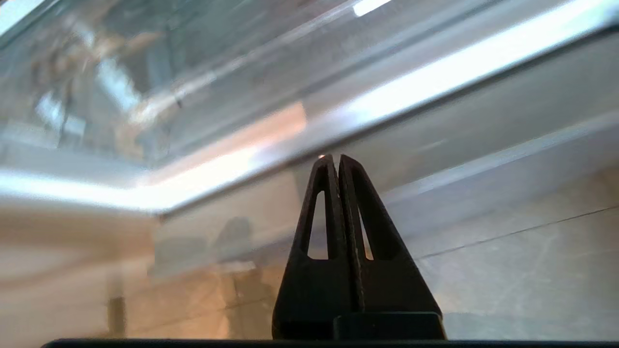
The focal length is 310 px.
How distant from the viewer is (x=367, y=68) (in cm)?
25.8

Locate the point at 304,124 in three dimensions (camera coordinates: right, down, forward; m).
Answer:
(-0.004, -0.044, 0.277)

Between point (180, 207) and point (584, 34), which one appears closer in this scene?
point (584, 34)

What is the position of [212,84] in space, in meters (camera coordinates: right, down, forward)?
(-0.085, -0.079, 0.278)

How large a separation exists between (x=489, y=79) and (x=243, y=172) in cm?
24.2

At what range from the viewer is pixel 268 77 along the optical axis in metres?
0.276

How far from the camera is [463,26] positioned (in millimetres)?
237

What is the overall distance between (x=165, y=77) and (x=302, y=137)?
0.127m

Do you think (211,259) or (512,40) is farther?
(211,259)

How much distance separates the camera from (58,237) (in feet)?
1.313

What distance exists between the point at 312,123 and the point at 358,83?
0.167ft

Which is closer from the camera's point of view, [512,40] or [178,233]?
[512,40]

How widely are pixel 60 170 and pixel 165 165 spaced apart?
0.082 meters

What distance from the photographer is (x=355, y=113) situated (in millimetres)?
278

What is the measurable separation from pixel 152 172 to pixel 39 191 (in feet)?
0.287

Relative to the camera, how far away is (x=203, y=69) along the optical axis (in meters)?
0.269

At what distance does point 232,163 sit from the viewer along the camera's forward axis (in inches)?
12.07

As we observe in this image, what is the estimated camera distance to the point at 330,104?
0.879 feet

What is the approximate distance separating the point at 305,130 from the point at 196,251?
182 millimetres

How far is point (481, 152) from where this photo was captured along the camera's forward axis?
259 millimetres

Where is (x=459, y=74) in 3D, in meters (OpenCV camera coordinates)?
(0.124, -0.083, 0.259)
